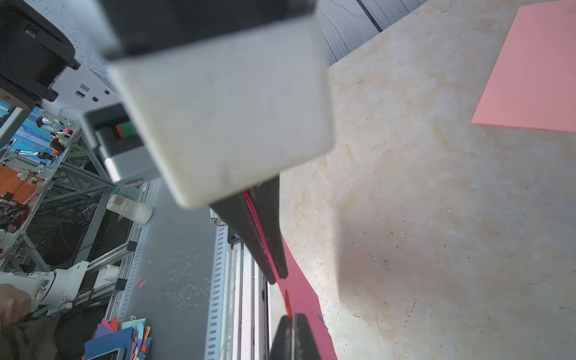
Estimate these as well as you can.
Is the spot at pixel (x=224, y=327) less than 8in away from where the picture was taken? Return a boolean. False
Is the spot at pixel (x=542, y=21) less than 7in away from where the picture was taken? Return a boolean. False
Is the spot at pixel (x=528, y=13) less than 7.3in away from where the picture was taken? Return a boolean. False
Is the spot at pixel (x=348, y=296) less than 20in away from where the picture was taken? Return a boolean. True
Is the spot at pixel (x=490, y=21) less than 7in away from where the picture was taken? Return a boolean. False
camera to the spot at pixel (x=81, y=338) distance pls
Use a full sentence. The estimated depth of the spot at pixel (x=81, y=338) from the camera is 64.3cm.
